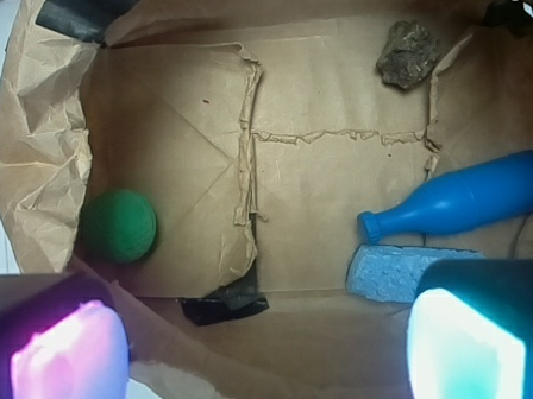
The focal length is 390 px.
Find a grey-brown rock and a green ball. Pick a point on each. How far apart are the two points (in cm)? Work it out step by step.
Grey-brown rock: pixel (411, 52), depth ≈ 21.3 cm
Green ball: pixel (120, 225), depth ≈ 20.1 cm
Difference in the image plane ≈ 18.1 cm
Depth difference = 21.3 − 20.1 = 1.2 cm
Total distance = √(difference in the image plane² + depth difference²) = √(18.1² + 1.2²) = 18.1 cm
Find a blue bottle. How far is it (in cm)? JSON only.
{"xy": [464, 196], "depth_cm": 20.1}
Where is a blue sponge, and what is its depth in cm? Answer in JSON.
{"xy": [399, 270], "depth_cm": 20.5}
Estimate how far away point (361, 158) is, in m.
0.23
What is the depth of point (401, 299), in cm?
20.5
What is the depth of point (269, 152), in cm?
23.3
